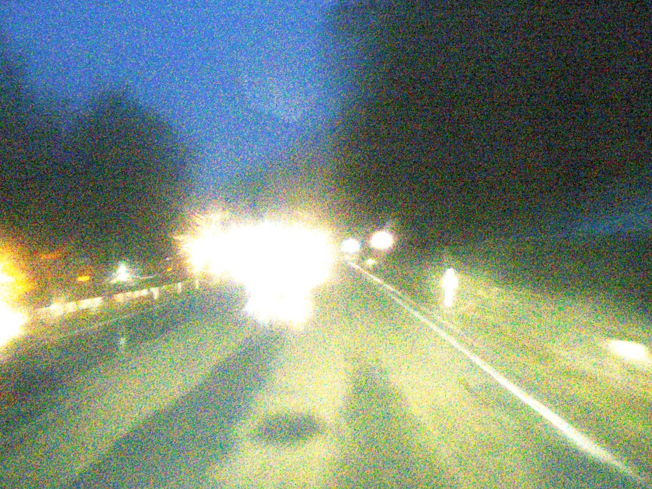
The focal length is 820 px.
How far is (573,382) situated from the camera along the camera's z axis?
28.8 feet

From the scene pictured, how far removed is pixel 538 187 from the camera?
80.4 feet

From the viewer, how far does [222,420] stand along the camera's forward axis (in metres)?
7.41

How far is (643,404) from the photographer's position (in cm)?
742

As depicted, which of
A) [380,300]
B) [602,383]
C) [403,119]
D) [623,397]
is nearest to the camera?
[623,397]

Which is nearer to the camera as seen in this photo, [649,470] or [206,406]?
[649,470]

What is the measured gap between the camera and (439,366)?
11.1m

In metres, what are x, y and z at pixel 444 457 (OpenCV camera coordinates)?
(0.89, 1.54, 6.15)

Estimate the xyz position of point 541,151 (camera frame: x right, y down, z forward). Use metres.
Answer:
(6.10, -2.50, 23.03)

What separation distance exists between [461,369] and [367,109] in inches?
1605

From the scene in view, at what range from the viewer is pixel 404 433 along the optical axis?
23.1ft

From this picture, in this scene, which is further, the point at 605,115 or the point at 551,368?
the point at 605,115

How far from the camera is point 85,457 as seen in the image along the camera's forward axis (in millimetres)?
6232

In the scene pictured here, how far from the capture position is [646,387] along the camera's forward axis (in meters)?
8.05

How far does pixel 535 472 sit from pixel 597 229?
585 cm

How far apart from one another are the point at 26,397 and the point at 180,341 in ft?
16.4

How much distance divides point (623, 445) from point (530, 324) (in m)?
7.04

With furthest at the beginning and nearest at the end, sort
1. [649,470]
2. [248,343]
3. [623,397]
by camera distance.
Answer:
[248,343]
[623,397]
[649,470]

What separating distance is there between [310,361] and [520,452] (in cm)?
547

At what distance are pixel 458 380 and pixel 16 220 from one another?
63.4 meters

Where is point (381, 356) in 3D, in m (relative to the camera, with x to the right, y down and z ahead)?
(0.84, 1.60, 12.31)

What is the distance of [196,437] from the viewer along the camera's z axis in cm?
685

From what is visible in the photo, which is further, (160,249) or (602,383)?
(160,249)
